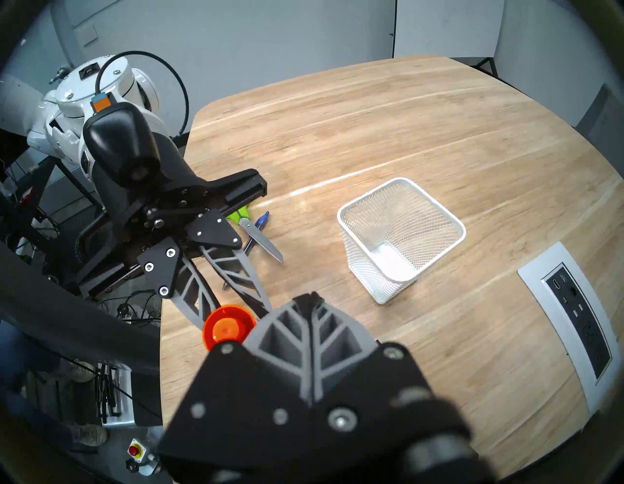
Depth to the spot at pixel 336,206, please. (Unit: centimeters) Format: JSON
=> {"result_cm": 38.6}
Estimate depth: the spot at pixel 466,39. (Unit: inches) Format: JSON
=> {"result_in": 63.7}
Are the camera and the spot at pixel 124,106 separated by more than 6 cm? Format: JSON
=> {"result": true}
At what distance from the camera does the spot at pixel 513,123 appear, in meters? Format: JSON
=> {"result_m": 0.483}
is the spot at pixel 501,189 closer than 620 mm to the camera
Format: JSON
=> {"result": true}
